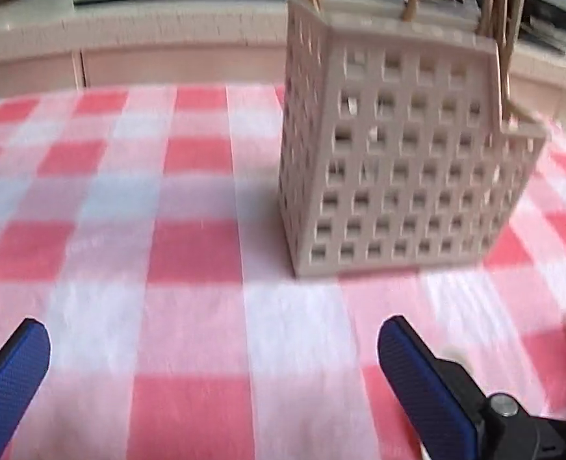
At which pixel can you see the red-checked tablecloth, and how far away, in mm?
[99, 238], 246 mm

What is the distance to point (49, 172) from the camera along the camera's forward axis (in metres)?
0.294

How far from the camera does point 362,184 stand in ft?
0.639

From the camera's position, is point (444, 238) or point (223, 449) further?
point (444, 238)

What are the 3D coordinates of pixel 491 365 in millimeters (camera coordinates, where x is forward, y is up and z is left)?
(204, -79, -125)

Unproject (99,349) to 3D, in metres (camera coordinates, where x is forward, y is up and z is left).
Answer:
(0.186, -0.064, 0.093)

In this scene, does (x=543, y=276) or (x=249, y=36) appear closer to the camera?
(x=543, y=276)

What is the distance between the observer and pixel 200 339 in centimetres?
20.0

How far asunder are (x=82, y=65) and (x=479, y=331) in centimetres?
48.0

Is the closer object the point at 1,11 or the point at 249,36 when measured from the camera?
the point at 249,36

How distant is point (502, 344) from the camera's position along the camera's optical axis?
21.5cm

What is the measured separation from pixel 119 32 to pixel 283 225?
0.291 meters

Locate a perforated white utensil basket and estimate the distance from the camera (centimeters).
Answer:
[398,147], 18.2 centimeters

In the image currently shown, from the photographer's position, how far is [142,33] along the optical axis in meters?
0.379

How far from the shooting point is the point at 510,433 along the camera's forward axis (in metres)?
0.065

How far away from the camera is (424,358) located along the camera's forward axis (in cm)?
9.6

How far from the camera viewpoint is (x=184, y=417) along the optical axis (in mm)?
167

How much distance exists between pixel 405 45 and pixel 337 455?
17.8 centimetres

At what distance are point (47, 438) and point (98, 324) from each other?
0.071 m
